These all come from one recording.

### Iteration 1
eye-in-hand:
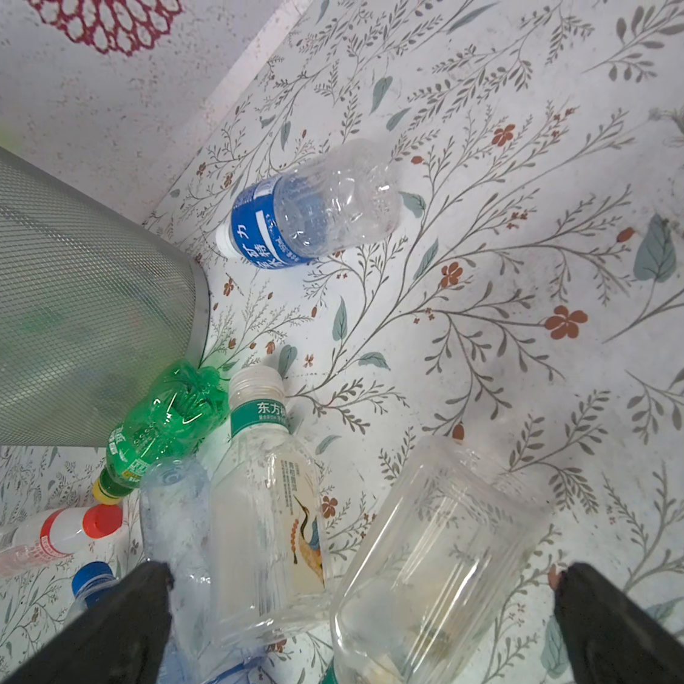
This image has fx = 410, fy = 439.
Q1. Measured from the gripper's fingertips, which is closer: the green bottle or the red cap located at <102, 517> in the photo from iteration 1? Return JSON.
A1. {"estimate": "green bottle"}


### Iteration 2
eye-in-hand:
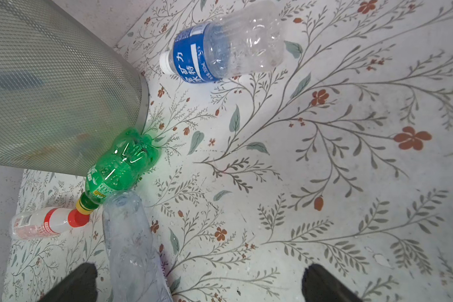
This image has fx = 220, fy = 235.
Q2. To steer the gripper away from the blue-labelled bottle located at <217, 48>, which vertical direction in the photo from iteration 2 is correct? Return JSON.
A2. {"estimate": "down"}

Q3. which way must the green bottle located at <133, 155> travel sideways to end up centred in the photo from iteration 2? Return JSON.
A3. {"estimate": "right"}

